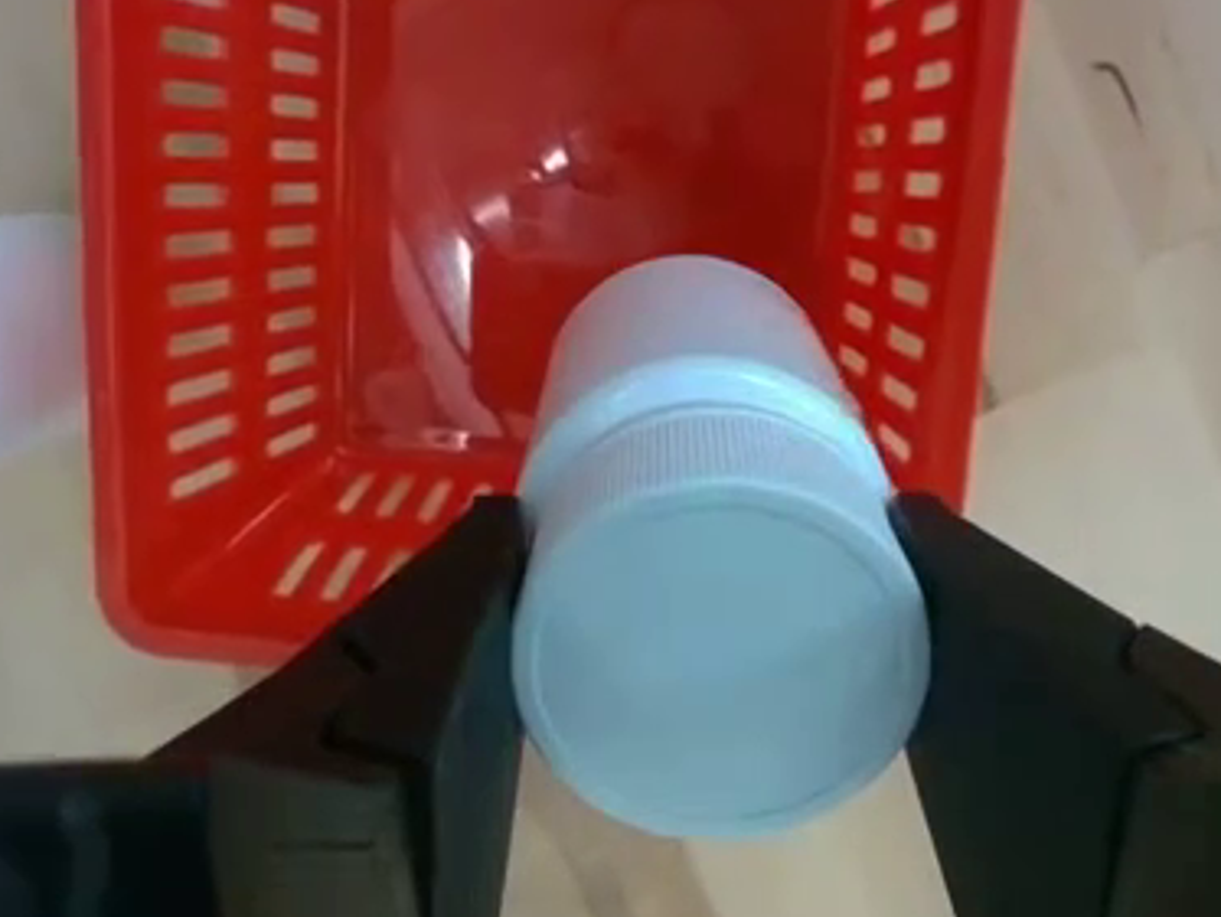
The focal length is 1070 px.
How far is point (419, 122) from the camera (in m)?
0.187
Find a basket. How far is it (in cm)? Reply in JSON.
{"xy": [161, 217], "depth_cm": 14.5}
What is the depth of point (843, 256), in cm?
17.7
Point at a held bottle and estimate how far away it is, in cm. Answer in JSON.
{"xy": [723, 559], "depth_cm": 9.1}
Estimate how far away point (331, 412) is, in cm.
19.2
